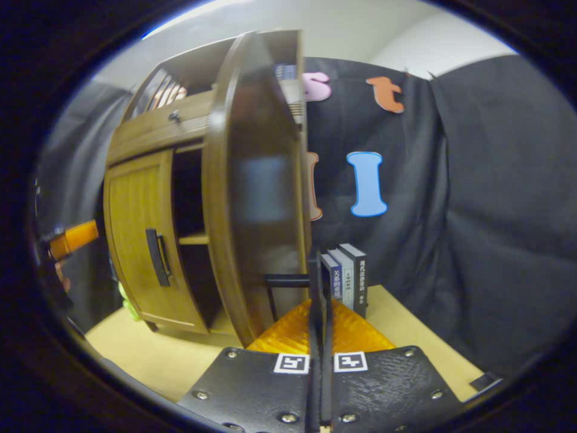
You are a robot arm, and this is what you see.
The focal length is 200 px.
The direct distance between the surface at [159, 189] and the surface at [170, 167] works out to 2.3 inches.
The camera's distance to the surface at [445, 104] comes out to 20.7 inches.
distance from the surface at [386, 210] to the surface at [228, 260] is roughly 28.3 inches
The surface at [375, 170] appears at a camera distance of 26.6 inches.
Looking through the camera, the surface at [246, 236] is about 4.6 inches away.
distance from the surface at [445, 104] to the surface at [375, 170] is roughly 22.4 inches
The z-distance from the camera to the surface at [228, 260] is 3.8 inches.
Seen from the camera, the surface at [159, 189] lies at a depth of 13.8 inches.
